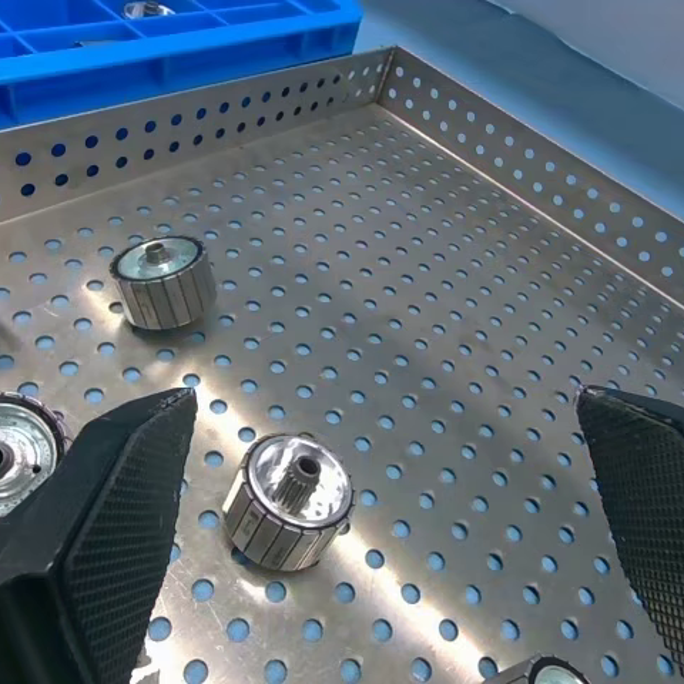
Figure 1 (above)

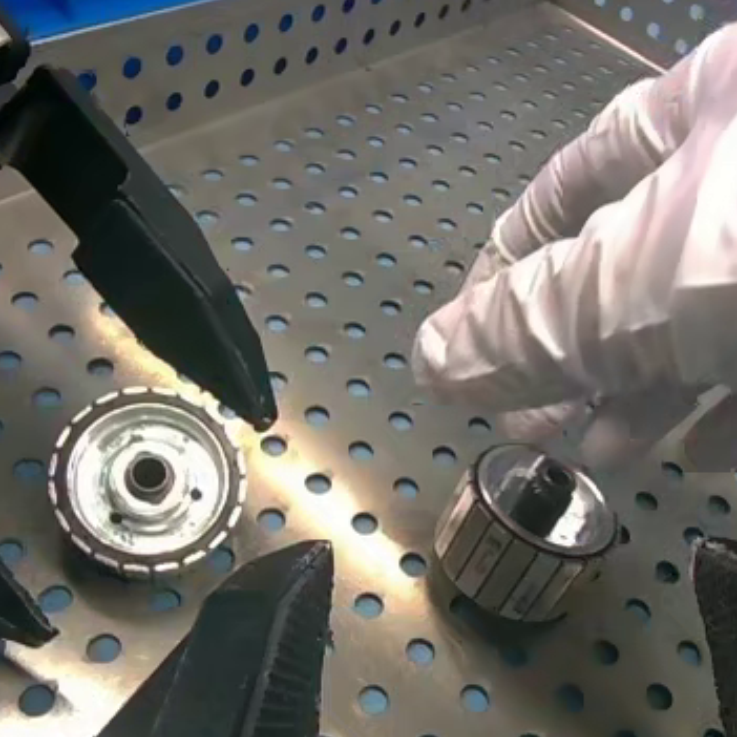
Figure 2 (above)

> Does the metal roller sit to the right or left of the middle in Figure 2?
right
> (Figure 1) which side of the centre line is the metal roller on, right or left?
left
